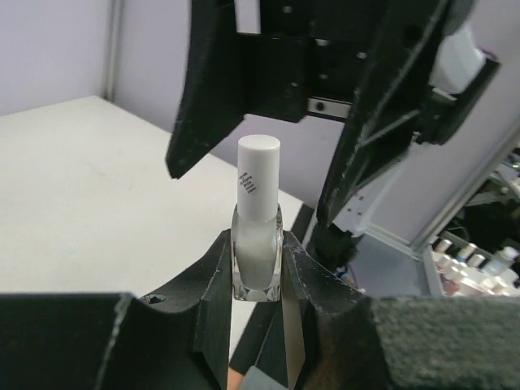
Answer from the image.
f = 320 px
### How wide is the white cap at (258, 150) where the fingers would close on it?
15 mm

### how long is the white cap at (258, 150)
Options: 63 mm | 33 mm
33 mm

### Need to know the nearer one: the white cap at (258, 150) or the small bottle at (502, 259).
Options: the white cap | the small bottle
the white cap

